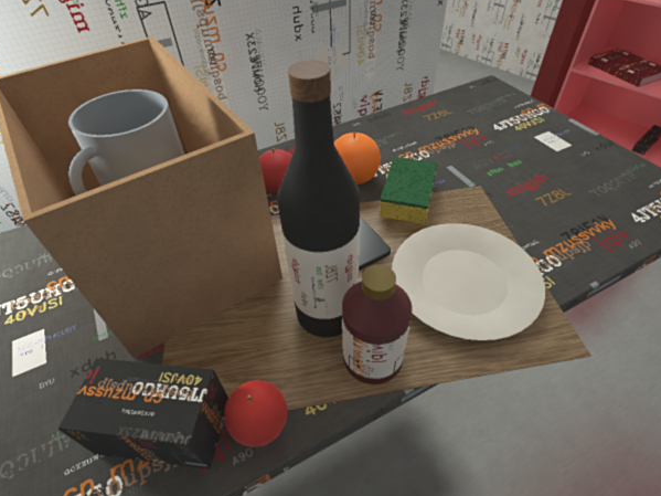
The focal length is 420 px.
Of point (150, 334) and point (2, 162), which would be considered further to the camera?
point (2, 162)

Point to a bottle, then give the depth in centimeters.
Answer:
(318,207), 34.8 centimeters

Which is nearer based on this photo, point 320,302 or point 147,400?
point 147,400

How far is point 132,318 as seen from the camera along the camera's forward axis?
0.443 m

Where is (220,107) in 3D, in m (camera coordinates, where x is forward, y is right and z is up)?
(0.426, -0.112, 0.143)

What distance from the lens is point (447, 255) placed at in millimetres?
564

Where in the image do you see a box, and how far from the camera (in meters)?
[148,412], 0.364 meters

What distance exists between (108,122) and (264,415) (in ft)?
1.127

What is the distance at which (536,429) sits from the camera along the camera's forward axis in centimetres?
128.5

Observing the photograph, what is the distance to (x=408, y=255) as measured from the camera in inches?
21.89

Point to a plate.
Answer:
[469,281]

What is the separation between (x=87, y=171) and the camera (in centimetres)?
61.4

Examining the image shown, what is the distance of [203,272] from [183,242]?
0.053 m

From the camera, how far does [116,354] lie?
48.7cm

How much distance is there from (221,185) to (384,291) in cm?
18.8

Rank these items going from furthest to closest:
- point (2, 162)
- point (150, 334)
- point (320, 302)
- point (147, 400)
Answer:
point (2, 162)
point (150, 334)
point (320, 302)
point (147, 400)

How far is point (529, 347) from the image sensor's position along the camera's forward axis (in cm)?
47.3

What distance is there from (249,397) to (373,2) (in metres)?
0.851

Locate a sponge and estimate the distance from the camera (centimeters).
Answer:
(407,190), 61.0 centimeters

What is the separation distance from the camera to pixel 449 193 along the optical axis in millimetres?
657

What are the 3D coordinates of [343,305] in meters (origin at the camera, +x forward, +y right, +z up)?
(0.397, 0.013, -0.055)
